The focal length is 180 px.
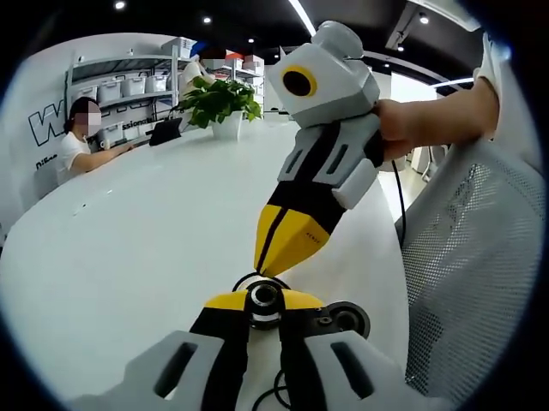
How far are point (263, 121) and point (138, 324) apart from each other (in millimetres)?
1640

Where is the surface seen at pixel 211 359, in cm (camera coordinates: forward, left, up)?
(4.4, 2.1, -5.2)

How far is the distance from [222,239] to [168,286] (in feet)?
0.277

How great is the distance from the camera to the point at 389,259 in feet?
0.566

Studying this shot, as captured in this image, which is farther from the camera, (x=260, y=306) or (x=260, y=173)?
(x=260, y=173)

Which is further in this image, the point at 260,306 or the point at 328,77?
the point at 260,306

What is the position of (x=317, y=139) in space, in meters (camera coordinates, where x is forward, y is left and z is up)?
(0.137, -0.038, 0.056)

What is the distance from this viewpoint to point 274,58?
4.219 metres

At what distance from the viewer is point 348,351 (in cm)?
4.7

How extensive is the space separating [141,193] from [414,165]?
188.27 inches

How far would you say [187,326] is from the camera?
0.111 m

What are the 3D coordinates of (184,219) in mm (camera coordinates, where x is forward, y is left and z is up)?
(234, 122, -16)

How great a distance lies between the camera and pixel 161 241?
19.5 cm

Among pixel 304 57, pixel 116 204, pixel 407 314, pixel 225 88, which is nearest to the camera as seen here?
pixel 304 57

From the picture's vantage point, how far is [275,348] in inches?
4.05

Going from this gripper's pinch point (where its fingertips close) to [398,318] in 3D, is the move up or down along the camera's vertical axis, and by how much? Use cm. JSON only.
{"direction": "down", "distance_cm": 4.1}

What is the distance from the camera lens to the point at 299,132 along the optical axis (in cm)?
16.2

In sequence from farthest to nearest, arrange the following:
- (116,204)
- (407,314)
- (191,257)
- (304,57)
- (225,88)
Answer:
(225,88)
(116,204)
(191,257)
(407,314)
(304,57)

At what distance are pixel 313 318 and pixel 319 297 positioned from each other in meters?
0.075

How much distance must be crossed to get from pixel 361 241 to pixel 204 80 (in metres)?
0.866

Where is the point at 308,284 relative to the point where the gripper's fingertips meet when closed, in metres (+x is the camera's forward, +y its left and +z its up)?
(0.037, -0.030, -0.011)

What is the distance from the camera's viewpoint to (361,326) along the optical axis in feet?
0.319

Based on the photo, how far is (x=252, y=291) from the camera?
0.124 metres

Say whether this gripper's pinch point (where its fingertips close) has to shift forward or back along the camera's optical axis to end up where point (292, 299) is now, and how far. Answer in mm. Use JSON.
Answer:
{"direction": "back", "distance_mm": 19}

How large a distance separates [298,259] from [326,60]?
0.132 m

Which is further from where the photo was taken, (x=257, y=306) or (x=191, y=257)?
(x=191, y=257)

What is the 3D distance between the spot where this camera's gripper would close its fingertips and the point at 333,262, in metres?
0.086
